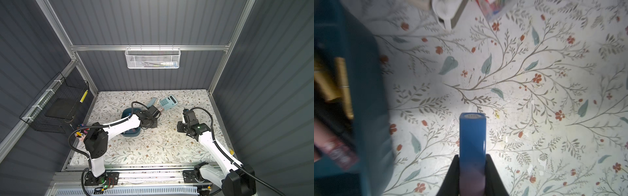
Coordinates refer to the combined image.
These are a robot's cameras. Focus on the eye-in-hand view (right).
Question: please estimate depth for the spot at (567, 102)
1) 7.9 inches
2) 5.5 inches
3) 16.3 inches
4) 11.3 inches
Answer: 1) 7.9 inches

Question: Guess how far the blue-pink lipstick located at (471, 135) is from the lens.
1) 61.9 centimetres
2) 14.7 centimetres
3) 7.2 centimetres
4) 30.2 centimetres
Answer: 3) 7.2 centimetres

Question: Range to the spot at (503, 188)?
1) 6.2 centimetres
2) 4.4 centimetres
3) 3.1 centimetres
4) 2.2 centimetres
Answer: 1) 6.2 centimetres

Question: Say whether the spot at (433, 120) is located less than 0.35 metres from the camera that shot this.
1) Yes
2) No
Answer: 1) Yes

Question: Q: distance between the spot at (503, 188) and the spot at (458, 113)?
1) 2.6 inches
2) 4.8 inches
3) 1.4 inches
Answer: 2) 4.8 inches

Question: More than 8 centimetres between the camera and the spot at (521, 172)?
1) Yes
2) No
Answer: 1) Yes

